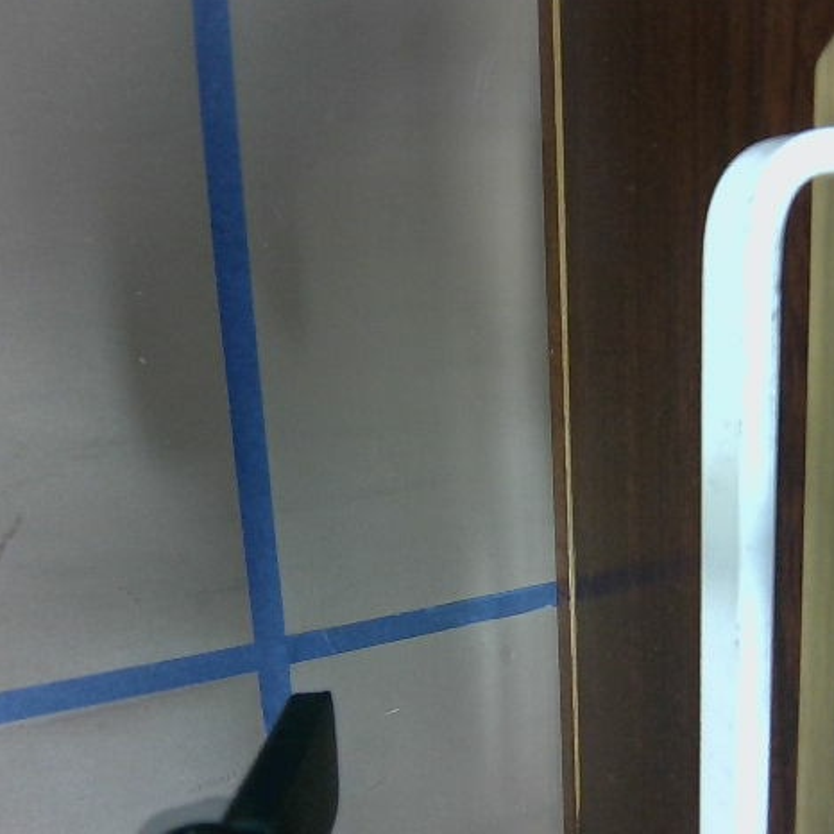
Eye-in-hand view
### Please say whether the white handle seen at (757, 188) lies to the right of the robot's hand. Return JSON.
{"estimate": true}

